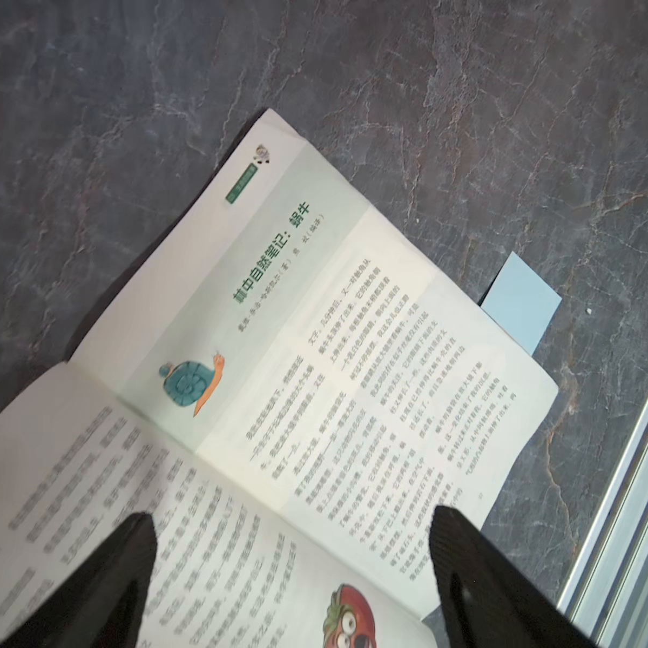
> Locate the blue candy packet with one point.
Not visible.
> Can you tell how far the light blue note is from the camera?
Approximately 25.0 centimeters.
